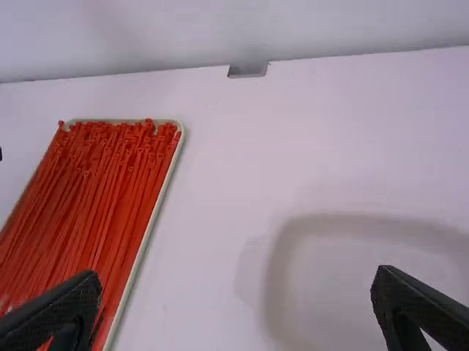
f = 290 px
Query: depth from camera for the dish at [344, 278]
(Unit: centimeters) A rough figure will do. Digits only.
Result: 28
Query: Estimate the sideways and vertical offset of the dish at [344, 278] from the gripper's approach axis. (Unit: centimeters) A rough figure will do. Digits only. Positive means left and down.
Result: [-11, 14]
